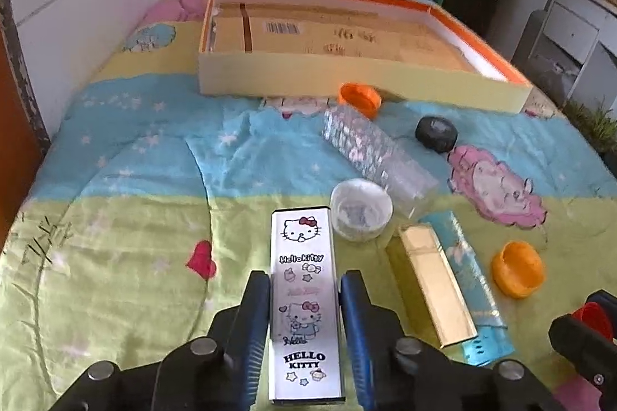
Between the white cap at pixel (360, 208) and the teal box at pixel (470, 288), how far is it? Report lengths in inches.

roughly 2.6 inches

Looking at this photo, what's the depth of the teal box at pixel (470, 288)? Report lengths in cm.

roughly 13.8 centimeters

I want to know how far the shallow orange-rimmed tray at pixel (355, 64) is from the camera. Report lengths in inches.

roughly 8.8 inches

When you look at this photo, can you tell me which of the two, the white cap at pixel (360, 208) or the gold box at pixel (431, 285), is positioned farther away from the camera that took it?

the white cap

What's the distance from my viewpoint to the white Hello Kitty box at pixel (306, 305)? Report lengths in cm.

roughly 11.4 centimeters

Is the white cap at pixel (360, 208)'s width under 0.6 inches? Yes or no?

no

